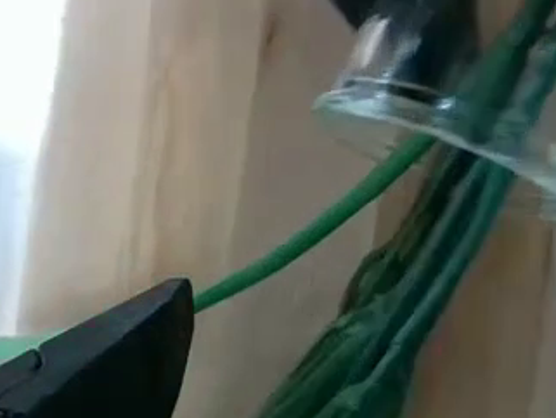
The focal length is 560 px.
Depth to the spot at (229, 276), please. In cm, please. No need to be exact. 17
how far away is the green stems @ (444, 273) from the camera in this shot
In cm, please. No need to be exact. 10
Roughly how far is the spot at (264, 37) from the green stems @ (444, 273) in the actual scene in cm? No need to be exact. 10
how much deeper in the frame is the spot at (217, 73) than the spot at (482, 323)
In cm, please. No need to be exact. 4
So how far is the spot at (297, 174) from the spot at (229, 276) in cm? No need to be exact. 4
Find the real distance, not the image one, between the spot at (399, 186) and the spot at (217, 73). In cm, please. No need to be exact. 7
